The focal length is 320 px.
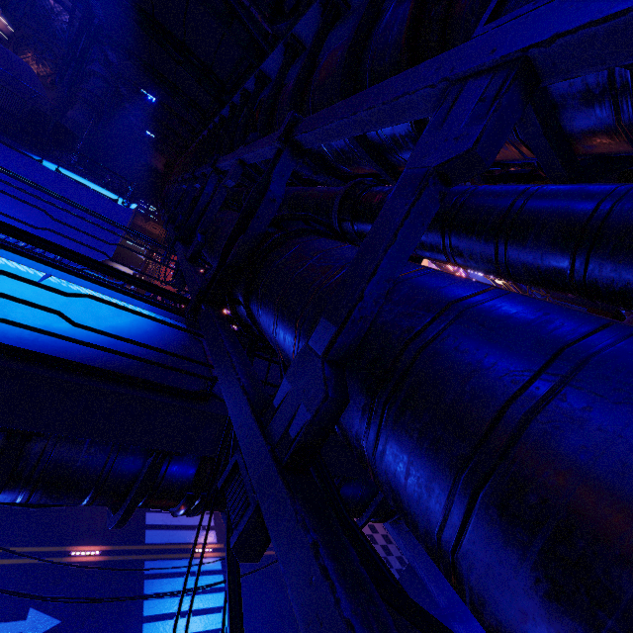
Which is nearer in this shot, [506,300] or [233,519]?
[506,300]

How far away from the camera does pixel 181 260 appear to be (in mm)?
5949

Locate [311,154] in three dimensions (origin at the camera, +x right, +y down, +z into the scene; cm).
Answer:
(-8, -249, 488)

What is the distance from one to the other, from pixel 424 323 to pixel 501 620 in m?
1.04

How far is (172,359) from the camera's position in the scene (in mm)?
5434

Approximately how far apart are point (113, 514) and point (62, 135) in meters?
29.5

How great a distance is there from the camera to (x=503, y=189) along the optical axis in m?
2.32

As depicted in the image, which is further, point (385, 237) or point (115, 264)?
point (115, 264)

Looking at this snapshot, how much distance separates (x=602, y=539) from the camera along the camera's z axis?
78cm

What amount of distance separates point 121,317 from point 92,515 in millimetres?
15331

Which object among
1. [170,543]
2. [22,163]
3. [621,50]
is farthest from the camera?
[170,543]

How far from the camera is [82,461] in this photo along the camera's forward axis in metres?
4.11

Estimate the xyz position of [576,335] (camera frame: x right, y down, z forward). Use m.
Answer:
(0.94, 0.07, 1.14)

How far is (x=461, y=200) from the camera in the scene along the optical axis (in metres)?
2.53

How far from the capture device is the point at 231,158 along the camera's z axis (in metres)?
5.89

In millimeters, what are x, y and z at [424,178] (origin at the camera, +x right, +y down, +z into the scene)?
(461, -588, 1349)

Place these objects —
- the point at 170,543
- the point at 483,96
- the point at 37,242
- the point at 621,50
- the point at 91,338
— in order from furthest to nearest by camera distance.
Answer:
1. the point at 170,543
2. the point at 91,338
3. the point at 37,242
4. the point at 483,96
5. the point at 621,50

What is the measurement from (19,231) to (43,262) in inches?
12.6

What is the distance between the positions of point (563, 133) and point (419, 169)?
1502 millimetres

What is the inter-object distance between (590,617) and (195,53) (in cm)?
1276

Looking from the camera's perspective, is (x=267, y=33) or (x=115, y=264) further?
(x=115, y=264)

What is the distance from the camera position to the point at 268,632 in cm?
1469

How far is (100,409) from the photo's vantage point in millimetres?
3631
